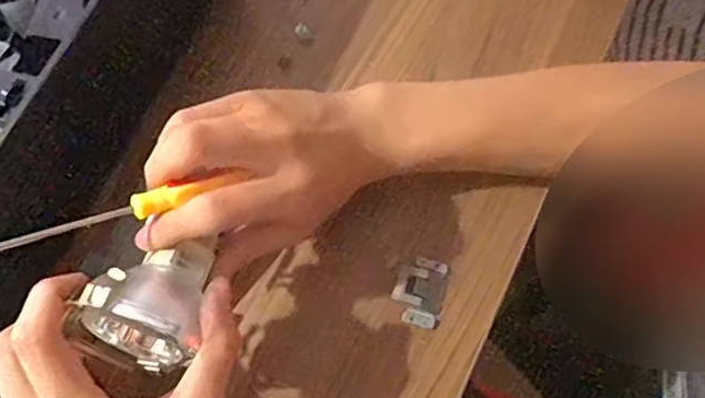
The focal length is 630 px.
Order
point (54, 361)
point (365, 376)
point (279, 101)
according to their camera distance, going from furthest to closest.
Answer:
point (365, 376) → point (279, 101) → point (54, 361)

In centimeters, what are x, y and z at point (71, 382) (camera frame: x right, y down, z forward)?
(-11.1, 7.2, 24.6)

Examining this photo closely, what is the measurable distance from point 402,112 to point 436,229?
3.01 inches

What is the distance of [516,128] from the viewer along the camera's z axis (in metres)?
0.360

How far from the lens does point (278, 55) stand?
0.454 meters

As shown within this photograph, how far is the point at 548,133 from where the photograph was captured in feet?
1.183

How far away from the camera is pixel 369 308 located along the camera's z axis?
1.200 ft

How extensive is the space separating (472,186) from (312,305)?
0.402ft

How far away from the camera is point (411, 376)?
0.359 metres

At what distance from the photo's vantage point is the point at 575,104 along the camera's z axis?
359 millimetres

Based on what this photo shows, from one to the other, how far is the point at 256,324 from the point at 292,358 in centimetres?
2.8

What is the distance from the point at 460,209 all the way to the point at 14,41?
0.268 meters

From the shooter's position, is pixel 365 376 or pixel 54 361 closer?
pixel 54 361

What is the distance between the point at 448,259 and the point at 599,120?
0.384ft

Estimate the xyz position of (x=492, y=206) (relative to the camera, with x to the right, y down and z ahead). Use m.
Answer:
(0.086, 0.004, 0.387)

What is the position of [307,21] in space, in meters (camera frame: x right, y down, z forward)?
(-0.032, -0.126, 0.442)

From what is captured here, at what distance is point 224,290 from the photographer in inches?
10.91

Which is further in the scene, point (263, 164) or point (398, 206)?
point (398, 206)

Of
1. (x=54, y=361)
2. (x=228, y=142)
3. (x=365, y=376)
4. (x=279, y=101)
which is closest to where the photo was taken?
(x=54, y=361)

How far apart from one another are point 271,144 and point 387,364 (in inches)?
5.94

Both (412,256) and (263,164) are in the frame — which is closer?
(263,164)

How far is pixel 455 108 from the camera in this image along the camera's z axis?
358mm

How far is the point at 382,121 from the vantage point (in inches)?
13.66
